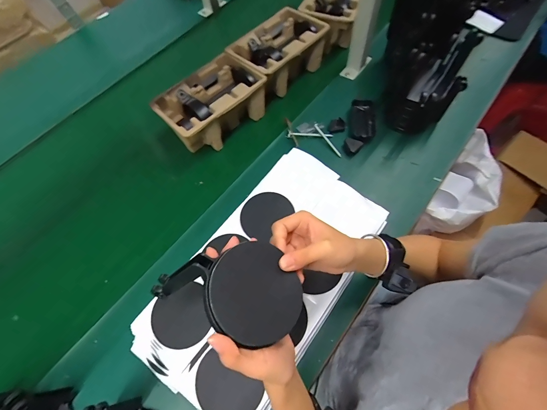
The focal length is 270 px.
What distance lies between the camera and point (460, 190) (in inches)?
32.23

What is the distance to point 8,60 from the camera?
150.7 centimetres

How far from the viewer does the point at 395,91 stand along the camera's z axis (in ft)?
2.124

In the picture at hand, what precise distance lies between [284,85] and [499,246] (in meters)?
0.552

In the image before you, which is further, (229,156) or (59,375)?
(229,156)

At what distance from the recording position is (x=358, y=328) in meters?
0.505

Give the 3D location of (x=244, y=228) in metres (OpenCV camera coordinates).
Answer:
(-0.049, 0.039, 0.467)

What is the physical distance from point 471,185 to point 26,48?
2.264m

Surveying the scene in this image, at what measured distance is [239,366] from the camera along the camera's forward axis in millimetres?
237

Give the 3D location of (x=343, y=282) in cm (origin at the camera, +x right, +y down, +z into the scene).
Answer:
(10.7, 11.9, 41.9)

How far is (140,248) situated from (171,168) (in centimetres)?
21.2

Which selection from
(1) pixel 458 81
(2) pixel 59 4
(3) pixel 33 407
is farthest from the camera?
(2) pixel 59 4

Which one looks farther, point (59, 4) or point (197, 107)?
point (59, 4)

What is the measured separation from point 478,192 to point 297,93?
0.606m

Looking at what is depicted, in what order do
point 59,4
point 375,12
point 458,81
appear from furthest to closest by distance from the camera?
point 59,4
point 375,12
point 458,81

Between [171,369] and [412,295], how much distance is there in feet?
1.150

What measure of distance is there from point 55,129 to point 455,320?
31.53 inches

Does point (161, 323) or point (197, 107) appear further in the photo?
point (197, 107)

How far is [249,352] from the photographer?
9.66 inches

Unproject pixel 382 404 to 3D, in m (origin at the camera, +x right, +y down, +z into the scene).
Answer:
(0.107, 0.197, 0.269)

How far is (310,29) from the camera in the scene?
661mm

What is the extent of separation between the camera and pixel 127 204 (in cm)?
66.9

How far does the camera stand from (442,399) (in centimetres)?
23.1
